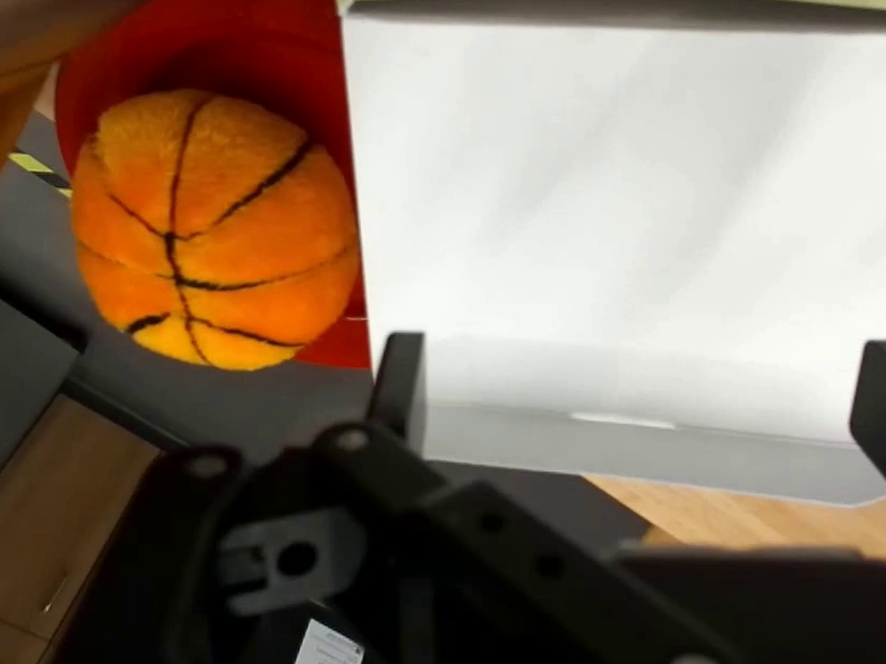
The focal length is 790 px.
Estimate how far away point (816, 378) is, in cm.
22.1
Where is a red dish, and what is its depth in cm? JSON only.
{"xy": [234, 35], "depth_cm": 36.9}
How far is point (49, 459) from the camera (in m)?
2.067
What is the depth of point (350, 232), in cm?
38.8
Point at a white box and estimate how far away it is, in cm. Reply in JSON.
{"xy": [666, 167], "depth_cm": 19.5}
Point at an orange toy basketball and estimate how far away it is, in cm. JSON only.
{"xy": [214, 217], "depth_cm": 34.0}
